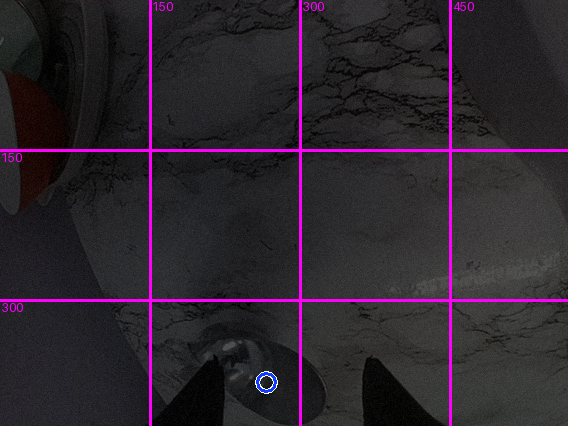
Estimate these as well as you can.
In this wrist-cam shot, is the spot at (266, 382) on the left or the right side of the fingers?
The lateral correction needed for the spot at (266, 382) is to the left.
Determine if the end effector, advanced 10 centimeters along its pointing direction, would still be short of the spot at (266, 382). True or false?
False
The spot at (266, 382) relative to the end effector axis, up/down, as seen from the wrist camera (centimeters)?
Looking through the wrist camera, the vertical separation between the gripper's forward line and the spot at (266, 382) is 9.6 centimeters down.
